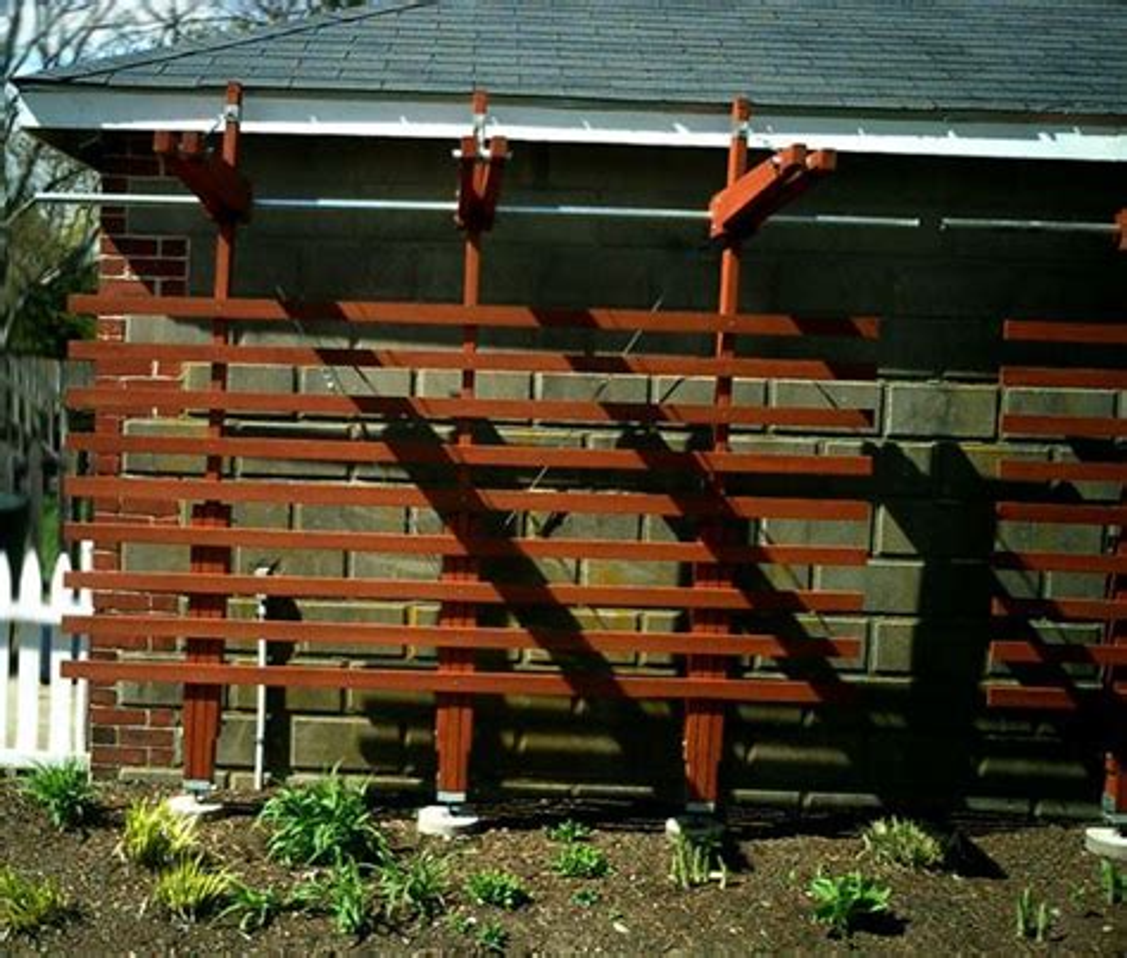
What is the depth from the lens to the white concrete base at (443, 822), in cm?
487.5
